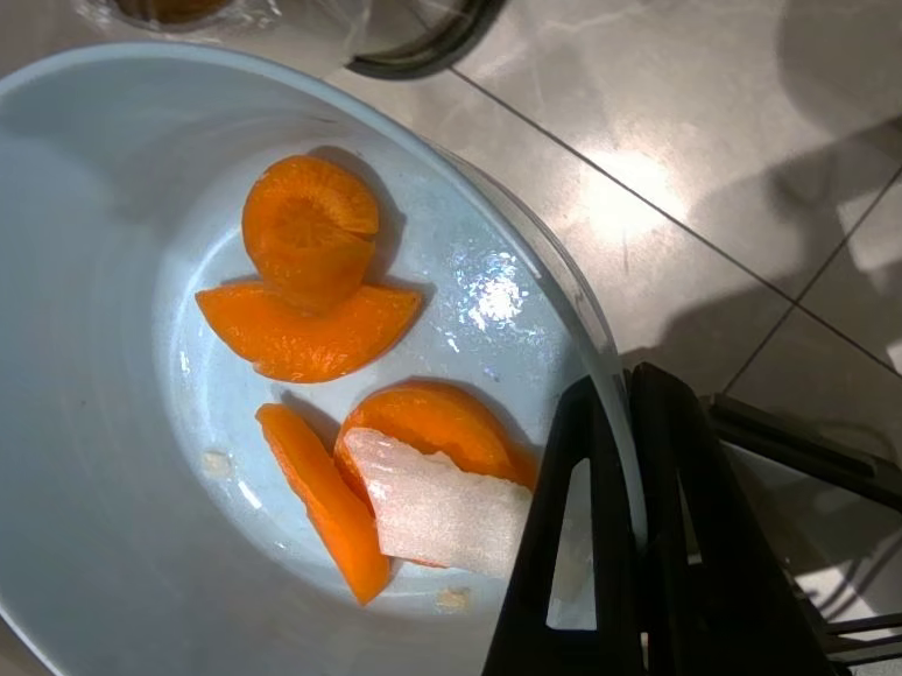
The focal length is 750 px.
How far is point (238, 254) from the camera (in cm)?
13.0
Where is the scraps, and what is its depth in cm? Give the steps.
Position in the image: (329, 351)
Edge pixels: (213, 330), (405, 334)
Size in the image = sqrt((405 - 213)^2 + (334 - 330)^2) = 192 px
True size: about 3.4 cm
Distance = focal length * true size / size in the image = 750 * 3.4 / 192 = 13.3 cm
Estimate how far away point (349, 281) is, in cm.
12.1
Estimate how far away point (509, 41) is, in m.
0.670
